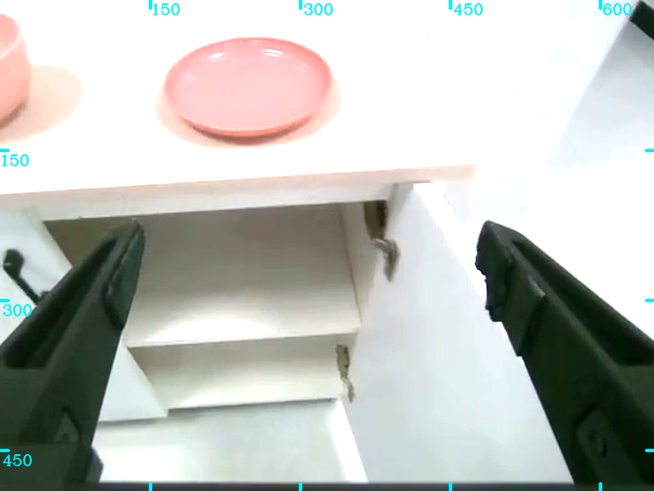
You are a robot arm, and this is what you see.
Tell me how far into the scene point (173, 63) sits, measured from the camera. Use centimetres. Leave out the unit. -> 44.8
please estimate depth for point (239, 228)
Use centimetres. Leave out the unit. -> 80.8
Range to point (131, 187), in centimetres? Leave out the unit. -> 36.0
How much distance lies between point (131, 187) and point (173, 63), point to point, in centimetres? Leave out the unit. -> 16.6
